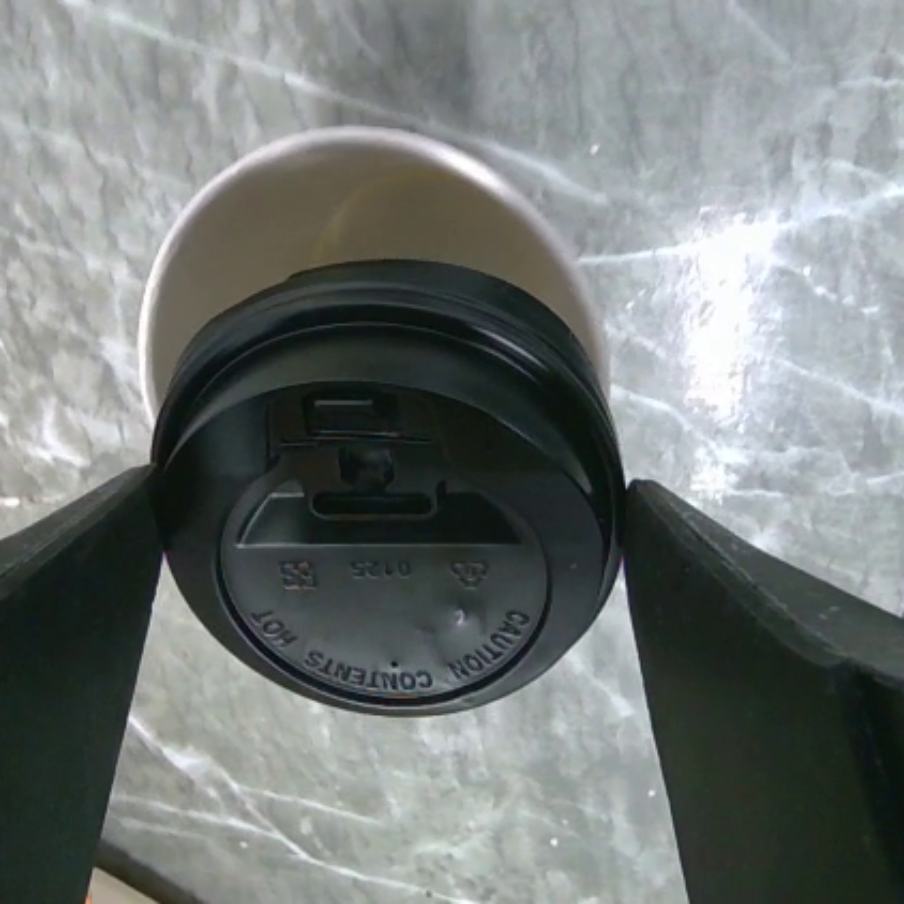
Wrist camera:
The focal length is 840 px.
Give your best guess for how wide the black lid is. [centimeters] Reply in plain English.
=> About 7.7 cm across.
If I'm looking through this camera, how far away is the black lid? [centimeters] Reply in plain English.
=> About 13.7 cm from the camera.
